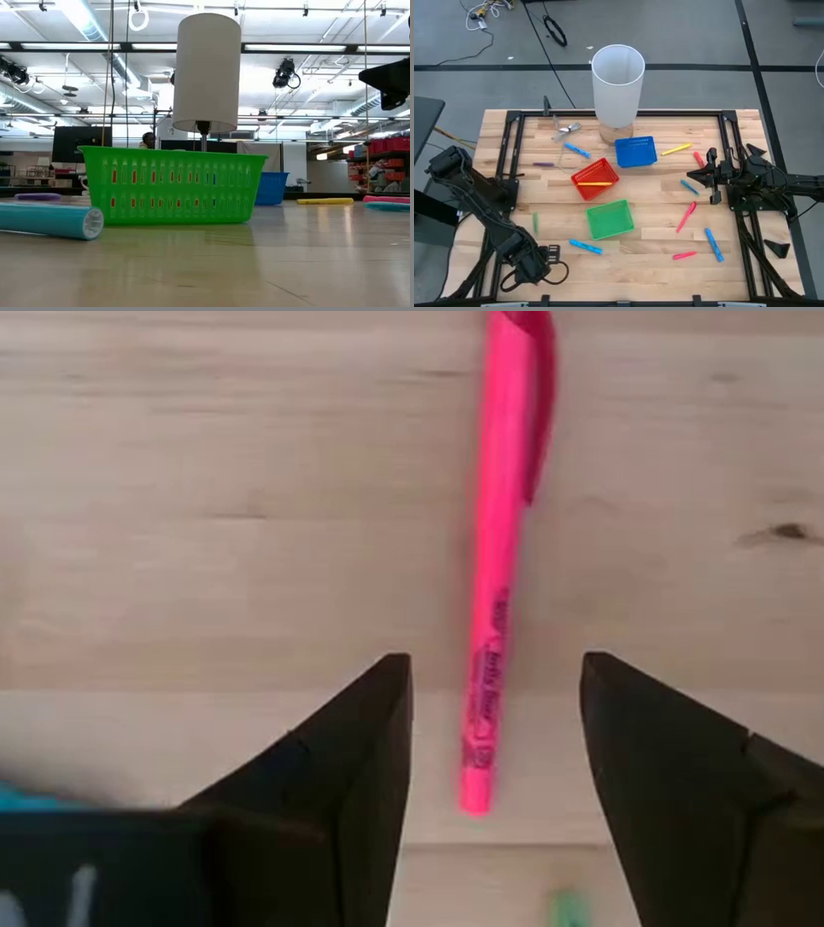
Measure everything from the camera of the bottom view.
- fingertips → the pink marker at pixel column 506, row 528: 5.9 centimetres
